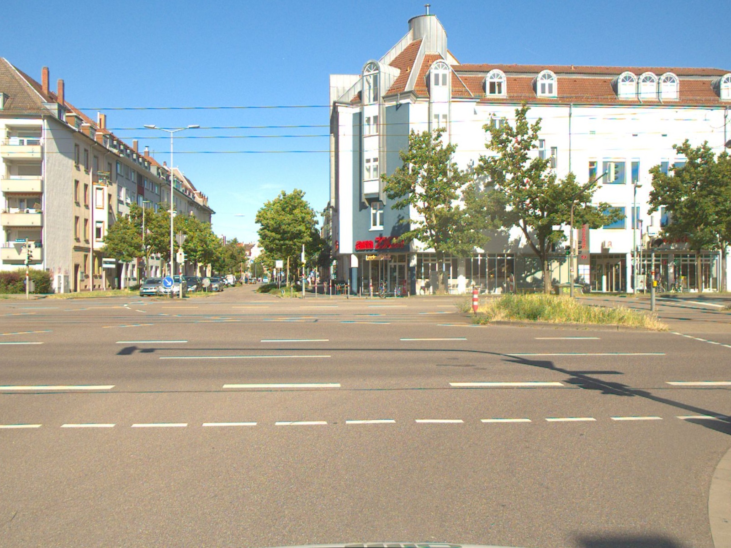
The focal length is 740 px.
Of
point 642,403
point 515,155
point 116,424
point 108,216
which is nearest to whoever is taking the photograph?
point 116,424

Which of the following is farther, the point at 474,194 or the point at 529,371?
the point at 474,194

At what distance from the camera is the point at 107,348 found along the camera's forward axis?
14543mm

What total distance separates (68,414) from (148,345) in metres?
7.50

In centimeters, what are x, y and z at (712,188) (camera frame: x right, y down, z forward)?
(2064, -483, 4388)

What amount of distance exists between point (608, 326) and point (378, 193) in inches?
1440

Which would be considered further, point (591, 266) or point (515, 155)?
point (591, 266)

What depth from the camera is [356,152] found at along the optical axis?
5603 centimetres

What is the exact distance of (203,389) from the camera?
9.54 meters

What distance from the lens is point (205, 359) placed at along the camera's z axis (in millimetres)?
12528

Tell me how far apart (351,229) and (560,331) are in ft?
129

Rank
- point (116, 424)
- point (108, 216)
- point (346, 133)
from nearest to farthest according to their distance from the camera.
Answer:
point (116, 424) < point (346, 133) < point (108, 216)

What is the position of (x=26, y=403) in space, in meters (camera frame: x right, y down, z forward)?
(-3.96, 1.44, 8.61)

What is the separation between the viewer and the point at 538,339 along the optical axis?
15.6 metres

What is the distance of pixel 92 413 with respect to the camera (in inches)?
314

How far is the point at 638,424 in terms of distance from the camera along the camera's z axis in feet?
23.9

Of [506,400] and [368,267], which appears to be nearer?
[506,400]

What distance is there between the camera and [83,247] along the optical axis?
6971 centimetres

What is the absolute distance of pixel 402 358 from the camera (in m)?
12.6

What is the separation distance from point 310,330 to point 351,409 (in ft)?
34.1

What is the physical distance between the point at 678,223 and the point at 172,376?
42.0 m

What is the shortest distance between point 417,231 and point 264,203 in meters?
33.8

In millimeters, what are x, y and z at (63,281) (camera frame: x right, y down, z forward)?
(-25877, 586, 63136)
